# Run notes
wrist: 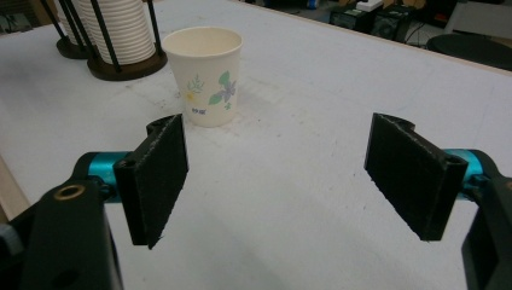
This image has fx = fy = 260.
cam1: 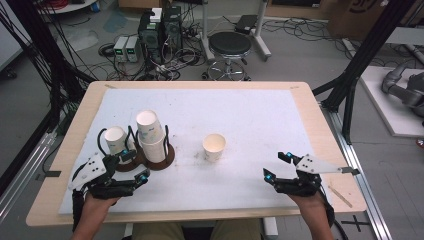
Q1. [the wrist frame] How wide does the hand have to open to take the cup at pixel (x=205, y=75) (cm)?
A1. 5.9

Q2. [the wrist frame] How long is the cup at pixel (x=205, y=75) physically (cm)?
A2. 9.9

